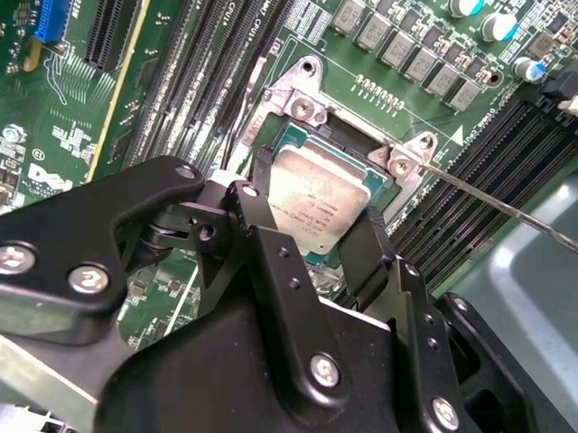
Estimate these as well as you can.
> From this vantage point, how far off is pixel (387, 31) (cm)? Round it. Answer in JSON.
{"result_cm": 12}
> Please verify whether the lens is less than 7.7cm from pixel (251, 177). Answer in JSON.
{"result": false}
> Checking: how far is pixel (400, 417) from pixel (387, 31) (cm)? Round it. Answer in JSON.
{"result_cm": 11}
